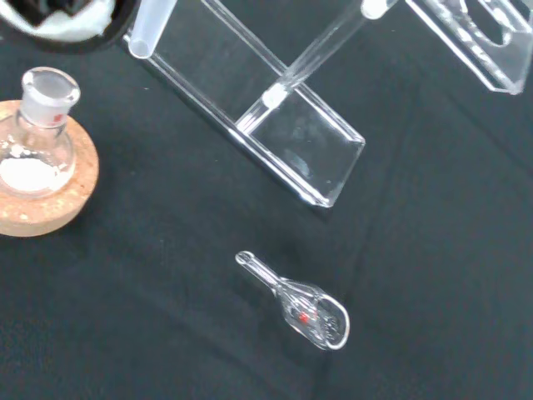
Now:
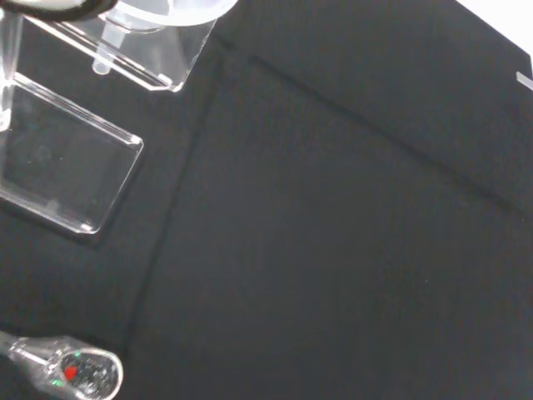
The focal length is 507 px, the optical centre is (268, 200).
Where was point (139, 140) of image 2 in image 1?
[361, 139]
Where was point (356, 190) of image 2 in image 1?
[516, 226]
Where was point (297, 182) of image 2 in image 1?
[471, 206]
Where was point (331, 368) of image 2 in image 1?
[490, 377]
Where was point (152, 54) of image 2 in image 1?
[501, 64]
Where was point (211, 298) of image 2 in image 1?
[404, 288]
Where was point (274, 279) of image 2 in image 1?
[451, 286]
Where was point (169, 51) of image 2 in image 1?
[510, 64]
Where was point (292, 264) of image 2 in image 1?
[465, 277]
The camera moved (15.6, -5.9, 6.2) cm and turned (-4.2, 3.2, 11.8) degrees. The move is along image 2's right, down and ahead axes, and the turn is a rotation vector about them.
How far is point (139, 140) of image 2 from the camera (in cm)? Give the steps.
Same point in image 1: (361, 139)
Lens distortion: small
Corrected for the turn = (361, 139) rotated by (4.2, -3.2, -11.8) degrees = (315, 87)
Shift in x = 315 - 139 = 176 px
Pixels from centre = 315 - 268 = 47 px
Depth = (focal length * move right - pixels from centre * move ahead) / shift = (507 * 15.6 - 47 * 6.2) / 176 = (7909.2 - 291.4) / 176 = 7617.8 / 176 = 43.3 cm
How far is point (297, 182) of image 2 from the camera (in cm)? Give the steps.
Same point in image 1: (471, 206)
Lens distortion: small
Corrected for the turn = (471, 206) rotated by (4.2, -3.2, -11.8) degrees = (433, 131)
Shift in x = 433 - 297 = 136 px
Pixels from centre = 433 - 268 = 165 px
Depth = (focal length * move right - pixels from centre * move ahead) / shift = (507 * 15.6 - 165 * 6.2) / 136 = (7909.2 - 1023) / 136 = 6886.2 / 136 = 50.6 cm
